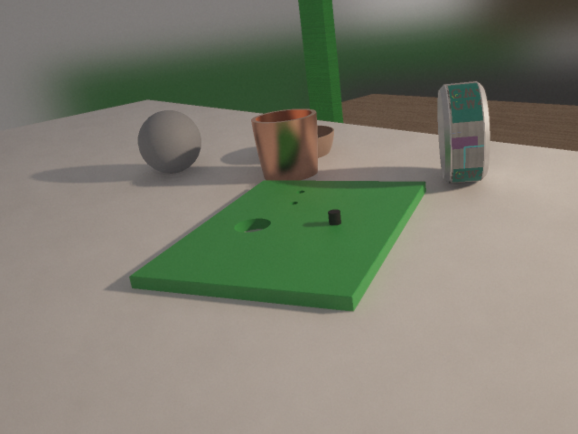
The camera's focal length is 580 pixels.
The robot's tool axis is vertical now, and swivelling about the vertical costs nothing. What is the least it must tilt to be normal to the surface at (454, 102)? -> 40°.
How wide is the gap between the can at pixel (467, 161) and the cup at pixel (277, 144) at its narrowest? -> 4.6 inches.
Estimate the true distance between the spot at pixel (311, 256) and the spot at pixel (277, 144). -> 8.1 inches.
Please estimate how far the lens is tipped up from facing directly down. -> 70°.
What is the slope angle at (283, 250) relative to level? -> 0°.
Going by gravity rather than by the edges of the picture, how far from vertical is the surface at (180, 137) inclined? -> 15°.
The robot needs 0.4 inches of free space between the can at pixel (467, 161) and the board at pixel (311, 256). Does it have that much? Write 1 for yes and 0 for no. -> 1
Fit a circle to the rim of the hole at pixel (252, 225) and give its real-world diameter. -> 1.1 inches.
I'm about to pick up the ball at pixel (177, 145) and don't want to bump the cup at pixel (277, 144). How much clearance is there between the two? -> 3.2 inches.
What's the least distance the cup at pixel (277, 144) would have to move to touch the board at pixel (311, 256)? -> 0.8 inches.
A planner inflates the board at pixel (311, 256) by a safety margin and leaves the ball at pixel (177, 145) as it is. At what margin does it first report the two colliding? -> 4.7 inches.
